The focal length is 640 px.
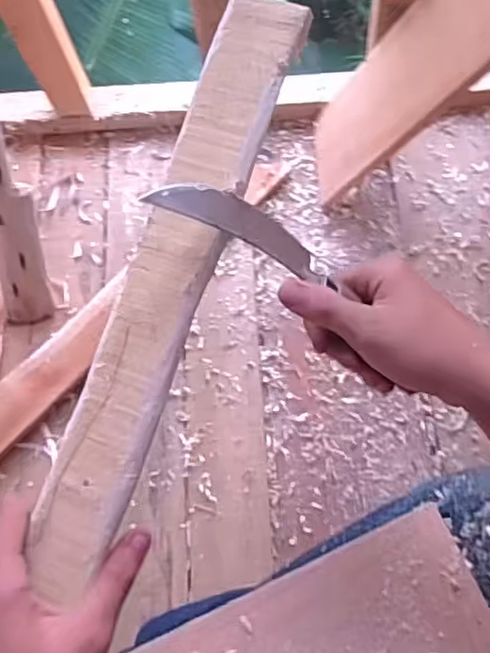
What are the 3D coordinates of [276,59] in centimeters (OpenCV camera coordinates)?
(1.7, -14.3, 32.5)

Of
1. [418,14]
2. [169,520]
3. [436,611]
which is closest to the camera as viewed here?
[436,611]

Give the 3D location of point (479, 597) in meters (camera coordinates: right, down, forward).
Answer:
(0.162, 0.180, 0.453)

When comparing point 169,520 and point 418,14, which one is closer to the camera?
point 418,14

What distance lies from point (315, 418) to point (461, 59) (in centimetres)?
39.6

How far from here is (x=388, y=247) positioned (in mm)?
760

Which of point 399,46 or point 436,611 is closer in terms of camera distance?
point 436,611

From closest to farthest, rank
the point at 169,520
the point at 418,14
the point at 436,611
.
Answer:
the point at 436,611 < the point at 418,14 < the point at 169,520

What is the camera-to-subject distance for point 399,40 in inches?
25.31

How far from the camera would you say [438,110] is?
0.590 m

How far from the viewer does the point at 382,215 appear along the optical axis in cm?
77.3

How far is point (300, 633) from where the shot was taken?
1.482 ft

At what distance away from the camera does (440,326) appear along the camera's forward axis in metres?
0.336

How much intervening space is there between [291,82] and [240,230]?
21.45 inches

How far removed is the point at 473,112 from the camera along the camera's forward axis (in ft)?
2.622

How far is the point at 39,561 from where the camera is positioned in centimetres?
35.1

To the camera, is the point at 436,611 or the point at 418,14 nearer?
the point at 436,611

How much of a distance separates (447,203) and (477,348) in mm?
483

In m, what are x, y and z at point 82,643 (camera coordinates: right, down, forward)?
(-0.074, 0.145, 0.331)

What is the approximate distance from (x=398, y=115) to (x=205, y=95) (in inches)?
14.38

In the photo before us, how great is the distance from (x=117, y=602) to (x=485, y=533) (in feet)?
0.899

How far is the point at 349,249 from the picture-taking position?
763 mm

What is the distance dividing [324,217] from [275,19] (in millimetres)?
467
